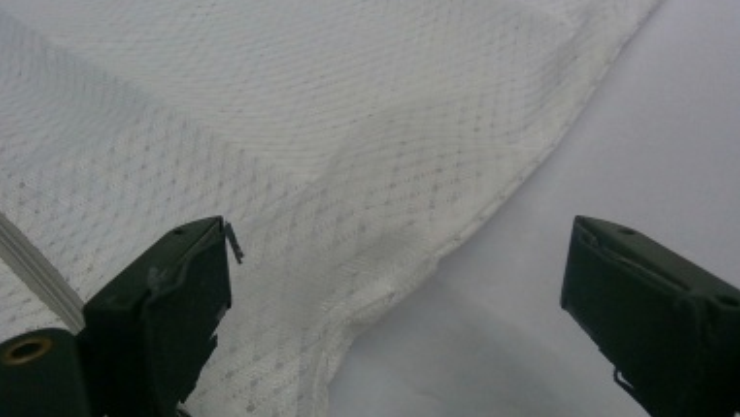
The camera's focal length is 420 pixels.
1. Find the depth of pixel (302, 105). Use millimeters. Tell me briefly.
Relative to the camera, pixel (302, 105) sits at a depth of 189 mm.
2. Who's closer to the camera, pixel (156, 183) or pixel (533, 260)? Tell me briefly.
In the depth comparison of pixel (156, 183) and pixel (533, 260), the closer one is pixel (533, 260).
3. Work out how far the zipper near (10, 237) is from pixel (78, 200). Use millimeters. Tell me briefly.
The segment joining the zipper near (10, 237) and pixel (78, 200) has a length of 26 mm.
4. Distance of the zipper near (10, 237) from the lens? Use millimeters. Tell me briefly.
The camera sees the zipper near (10, 237) at a depth of 155 mm.
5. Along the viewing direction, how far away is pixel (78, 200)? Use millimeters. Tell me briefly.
Along the camera's viewing axis, pixel (78, 200) is 163 mm out.
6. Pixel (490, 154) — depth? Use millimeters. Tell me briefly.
In this image, the depth of pixel (490, 154) is roughly 164 mm.
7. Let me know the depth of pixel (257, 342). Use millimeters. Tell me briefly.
Seen from the camera, pixel (257, 342) lies at a depth of 122 mm.
